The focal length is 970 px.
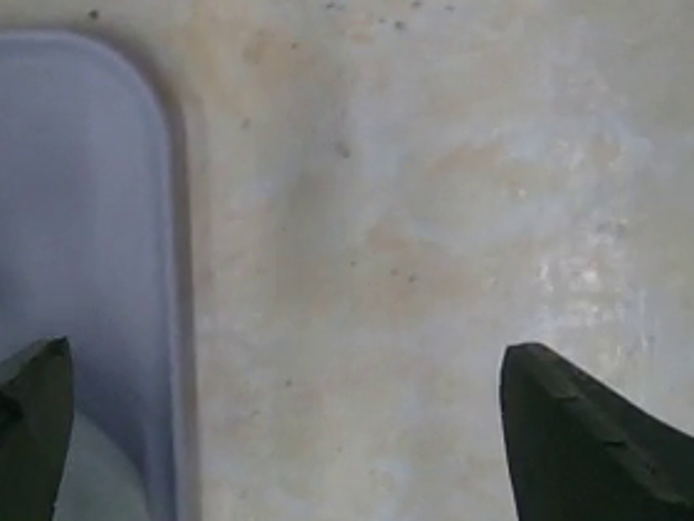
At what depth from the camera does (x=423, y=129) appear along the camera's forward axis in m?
0.289

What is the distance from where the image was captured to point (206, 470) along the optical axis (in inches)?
12.13

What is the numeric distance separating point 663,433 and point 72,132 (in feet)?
0.734

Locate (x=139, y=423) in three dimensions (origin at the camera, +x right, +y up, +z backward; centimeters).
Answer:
(-6.5, -5.1, -30.3)

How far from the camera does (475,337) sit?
0.982 feet

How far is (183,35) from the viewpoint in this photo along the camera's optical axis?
285mm

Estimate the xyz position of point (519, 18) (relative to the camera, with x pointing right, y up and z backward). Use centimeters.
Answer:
(5.0, 7.1, -28.3)

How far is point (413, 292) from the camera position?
0.975ft

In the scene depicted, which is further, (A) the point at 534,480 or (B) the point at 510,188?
(B) the point at 510,188

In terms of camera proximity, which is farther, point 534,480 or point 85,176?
point 85,176

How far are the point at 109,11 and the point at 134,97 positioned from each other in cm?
2.7

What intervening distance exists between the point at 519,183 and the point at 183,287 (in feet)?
0.349

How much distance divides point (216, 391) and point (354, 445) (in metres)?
0.046

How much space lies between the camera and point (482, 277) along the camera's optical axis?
0.971ft

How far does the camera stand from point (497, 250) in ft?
0.966

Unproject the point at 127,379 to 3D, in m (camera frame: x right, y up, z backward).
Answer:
(-0.069, -0.037, -0.301)

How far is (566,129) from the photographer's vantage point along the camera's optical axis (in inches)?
11.34

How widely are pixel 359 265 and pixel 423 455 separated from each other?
63 mm

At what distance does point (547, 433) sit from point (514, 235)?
17.5 centimetres

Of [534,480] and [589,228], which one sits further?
[589,228]

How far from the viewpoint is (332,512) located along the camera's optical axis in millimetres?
310
